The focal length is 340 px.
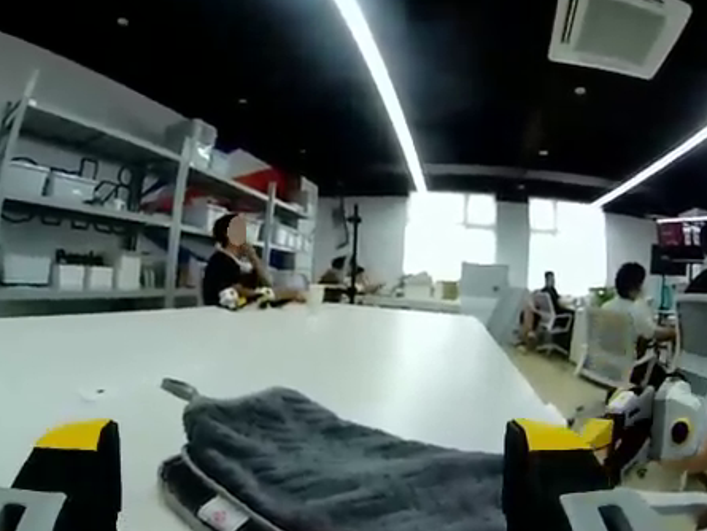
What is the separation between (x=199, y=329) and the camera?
33.55 inches

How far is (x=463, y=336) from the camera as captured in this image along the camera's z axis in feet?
3.85

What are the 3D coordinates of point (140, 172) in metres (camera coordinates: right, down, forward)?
(-1.928, -0.888, 2.575)

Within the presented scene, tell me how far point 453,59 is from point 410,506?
3239 mm

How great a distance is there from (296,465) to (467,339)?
991 mm

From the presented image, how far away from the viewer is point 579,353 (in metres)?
3.60

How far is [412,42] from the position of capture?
240.0 centimetres

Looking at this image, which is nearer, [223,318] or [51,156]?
[223,318]

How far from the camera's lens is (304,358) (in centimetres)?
69.2

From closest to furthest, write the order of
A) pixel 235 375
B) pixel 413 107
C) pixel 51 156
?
pixel 235 375 → pixel 51 156 → pixel 413 107

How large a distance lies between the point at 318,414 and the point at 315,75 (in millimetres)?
3247

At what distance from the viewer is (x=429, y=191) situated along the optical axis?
6207 mm

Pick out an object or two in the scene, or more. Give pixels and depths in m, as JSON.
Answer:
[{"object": "metal shelf rack", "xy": [97, 223], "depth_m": 2.194}, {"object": "dark grey towel", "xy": [350, 493], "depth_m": 0.188}]

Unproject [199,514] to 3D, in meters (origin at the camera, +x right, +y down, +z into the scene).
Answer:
(-0.096, 0.165, 0.161)

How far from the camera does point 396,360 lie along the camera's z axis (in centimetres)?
74.5

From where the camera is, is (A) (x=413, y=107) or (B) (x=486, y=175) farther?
(B) (x=486, y=175)

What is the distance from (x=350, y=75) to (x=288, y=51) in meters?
0.65

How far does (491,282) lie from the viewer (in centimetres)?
551.2
